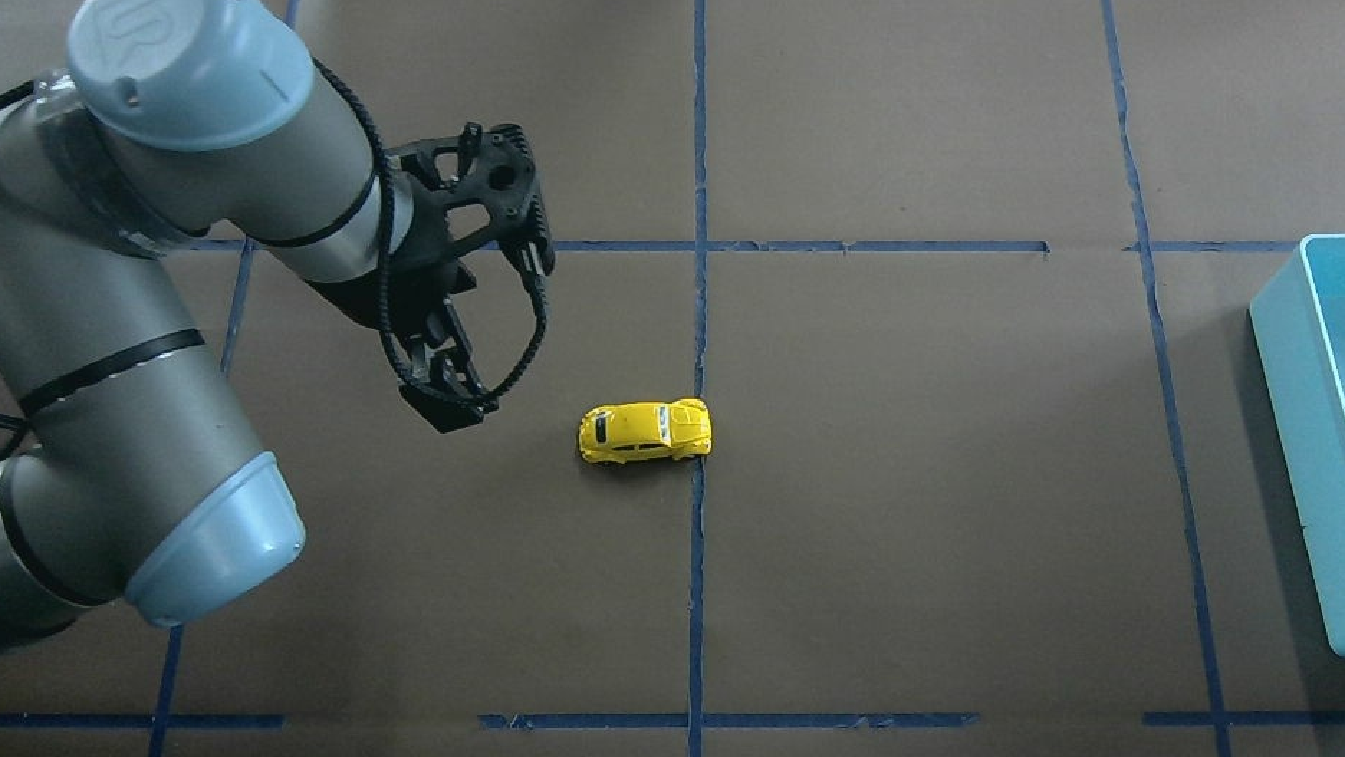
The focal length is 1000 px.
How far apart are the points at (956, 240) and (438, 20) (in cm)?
54.2
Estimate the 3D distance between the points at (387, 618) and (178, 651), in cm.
15.6
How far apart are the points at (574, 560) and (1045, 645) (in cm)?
37.4
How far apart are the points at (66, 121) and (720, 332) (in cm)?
54.3
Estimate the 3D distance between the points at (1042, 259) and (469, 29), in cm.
58.7
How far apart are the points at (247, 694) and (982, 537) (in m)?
0.581
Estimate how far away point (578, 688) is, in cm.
76.4
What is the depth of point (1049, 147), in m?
0.941
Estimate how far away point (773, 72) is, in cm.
96.9
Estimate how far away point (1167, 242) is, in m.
0.900
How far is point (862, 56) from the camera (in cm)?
97.4
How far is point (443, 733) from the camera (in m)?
0.751
